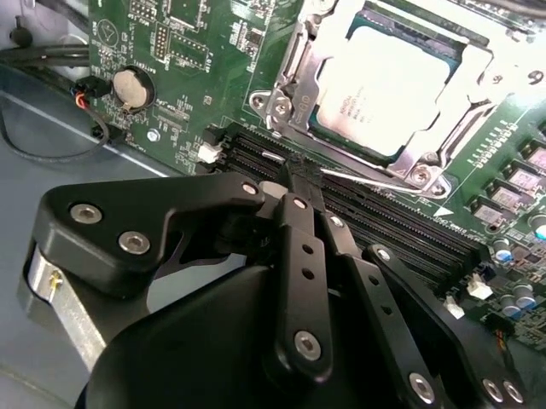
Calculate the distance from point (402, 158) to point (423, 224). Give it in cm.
4.0 cm

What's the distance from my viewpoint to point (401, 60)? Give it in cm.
12.6 cm

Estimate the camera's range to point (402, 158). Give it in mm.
146 mm

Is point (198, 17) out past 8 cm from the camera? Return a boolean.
True

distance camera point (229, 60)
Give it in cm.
15.5 cm

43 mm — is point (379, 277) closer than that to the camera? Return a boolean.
False

